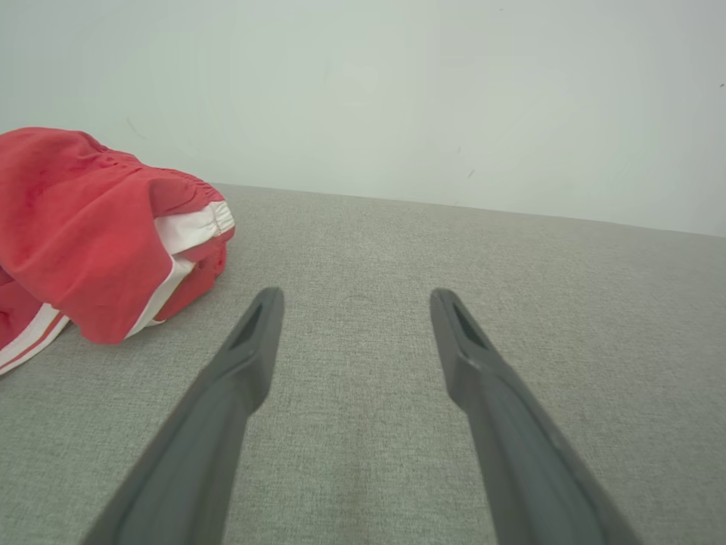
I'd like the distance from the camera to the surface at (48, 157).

The depth is 8.3 in.

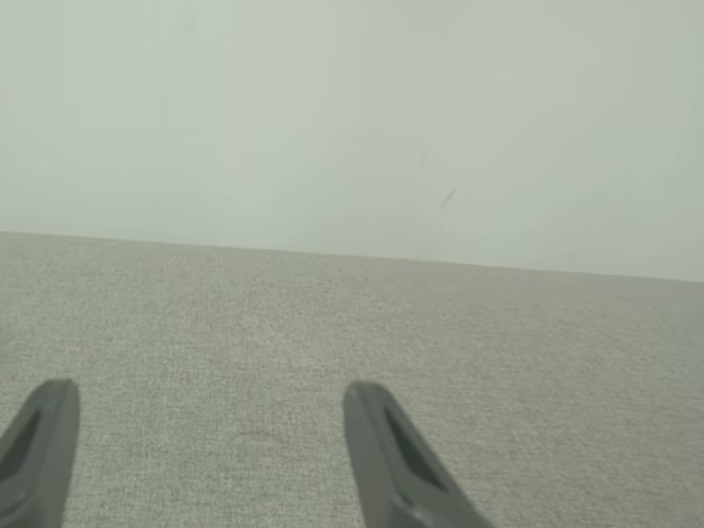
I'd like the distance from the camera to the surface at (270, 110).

The depth is 25.3 in.

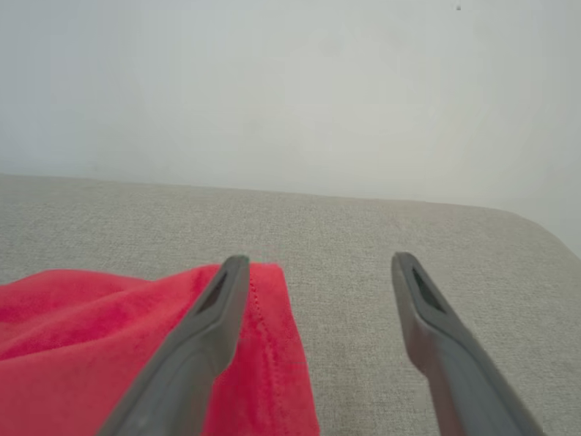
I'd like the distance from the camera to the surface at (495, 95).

The depth is 19.8 in.

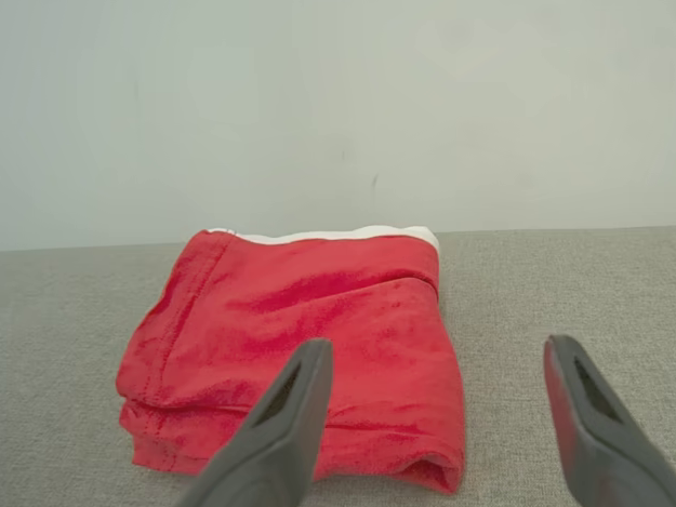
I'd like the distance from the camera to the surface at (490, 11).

The depth is 22.2 in.

